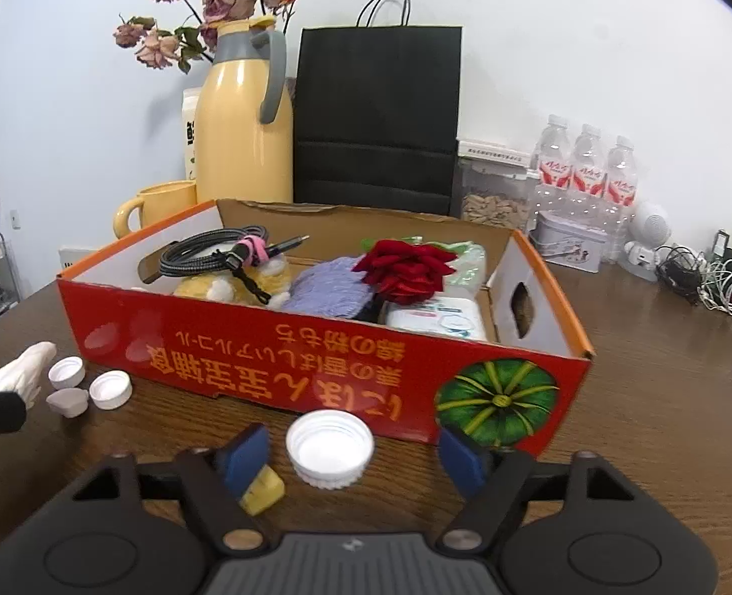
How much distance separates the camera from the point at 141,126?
Looks like 71.1 cm.

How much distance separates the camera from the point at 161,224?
Looks like 30.2 cm.

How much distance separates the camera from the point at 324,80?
Looks like 50.2 cm.

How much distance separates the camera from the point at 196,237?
Looks like 28.7 cm.

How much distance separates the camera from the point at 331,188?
Looks like 56.2 cm.

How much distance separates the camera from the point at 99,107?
Looks like 71.0 cm.

